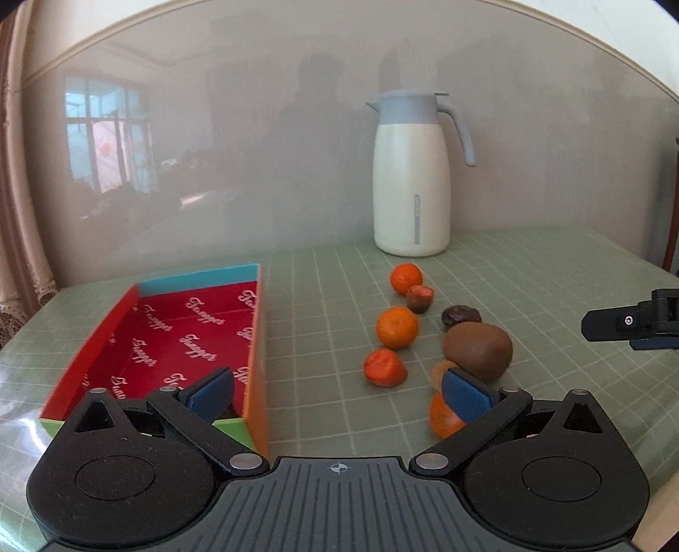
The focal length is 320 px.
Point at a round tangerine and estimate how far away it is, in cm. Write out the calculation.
Pixel: (397, 327)
Edges: (375, 328), (419, 328)
Size in pixels = 419 − 375 = 44 px
Physical size ≈ 4.0 cm
Depth = focal length × physical size ÷ size in pixels = 320 × 4.0 ÷ 44 = 29.1 cm
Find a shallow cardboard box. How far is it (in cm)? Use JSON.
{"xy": [178, 336], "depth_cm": 32.6}
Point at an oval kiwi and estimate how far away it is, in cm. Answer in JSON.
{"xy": [478, 350], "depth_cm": 22.0}
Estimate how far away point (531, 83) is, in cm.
47.5
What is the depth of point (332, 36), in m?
0.424
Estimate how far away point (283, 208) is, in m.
0.555
